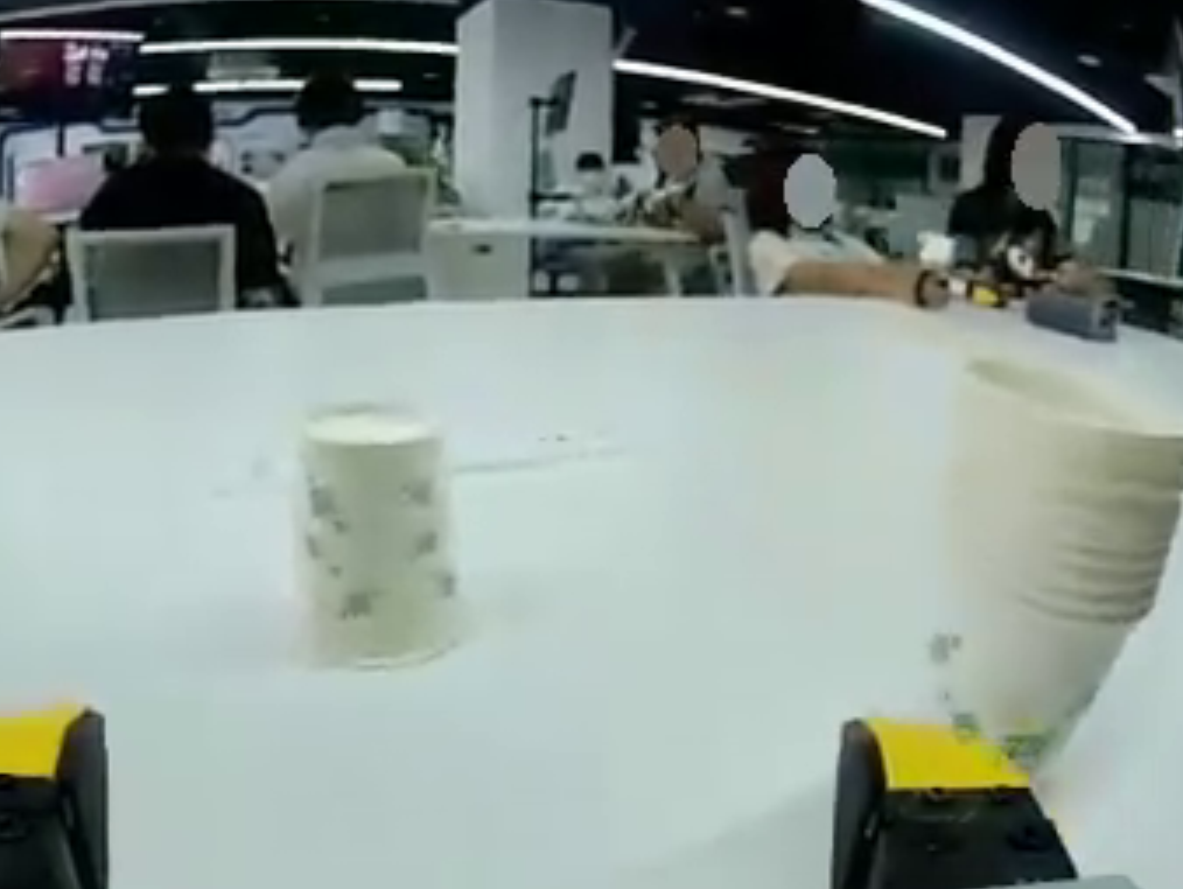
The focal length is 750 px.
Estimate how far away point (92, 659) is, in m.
0.241
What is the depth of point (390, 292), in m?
2.493
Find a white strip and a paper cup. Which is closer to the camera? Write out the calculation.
White strip: pixel (1044, 75), depth ≈ 422.6 cm
Paper cup: pixel (376, 484), depth ≈ 24.4 cm
Comparison: 24.4 < 422.6
Closer: paper cup
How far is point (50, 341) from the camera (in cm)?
80.4
